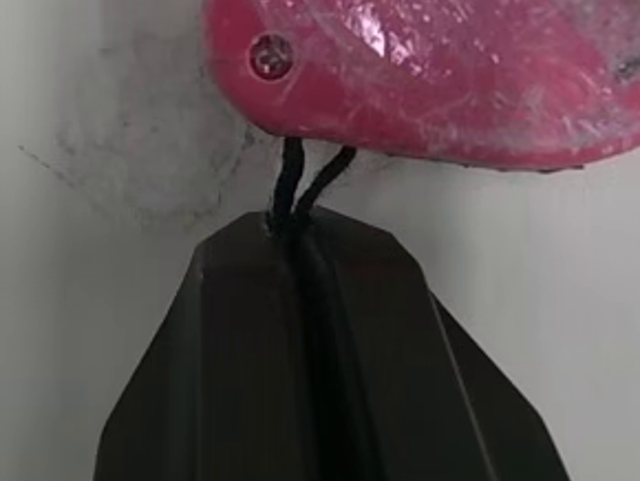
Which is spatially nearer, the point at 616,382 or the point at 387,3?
the point at 387,3

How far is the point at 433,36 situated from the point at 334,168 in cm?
1.9

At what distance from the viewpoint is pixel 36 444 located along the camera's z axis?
105mm

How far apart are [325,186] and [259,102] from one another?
1.3 cm

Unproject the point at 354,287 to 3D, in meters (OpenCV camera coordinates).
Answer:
(0.003, 0.004, 0.077)

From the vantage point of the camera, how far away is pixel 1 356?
0.10m

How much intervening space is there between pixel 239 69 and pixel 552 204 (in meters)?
0.04

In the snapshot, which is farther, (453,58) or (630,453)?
(630,453)

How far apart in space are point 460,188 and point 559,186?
0.01 meters

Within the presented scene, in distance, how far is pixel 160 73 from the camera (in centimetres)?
9.8

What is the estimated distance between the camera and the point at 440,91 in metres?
0.09

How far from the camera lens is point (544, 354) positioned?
0.349 ft

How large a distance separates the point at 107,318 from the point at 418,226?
0.04 metres

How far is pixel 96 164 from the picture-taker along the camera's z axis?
10.1 centimetres

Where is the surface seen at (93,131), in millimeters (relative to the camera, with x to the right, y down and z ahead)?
(-27, -13, 100)

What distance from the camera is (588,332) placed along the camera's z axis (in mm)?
106

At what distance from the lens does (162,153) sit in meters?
0.10

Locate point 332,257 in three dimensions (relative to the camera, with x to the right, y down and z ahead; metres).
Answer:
(0.001, 0.001, 0.082)

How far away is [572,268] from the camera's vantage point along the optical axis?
10.3cm

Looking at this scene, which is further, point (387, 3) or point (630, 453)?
point (630, 453)

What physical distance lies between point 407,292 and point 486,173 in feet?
0.09
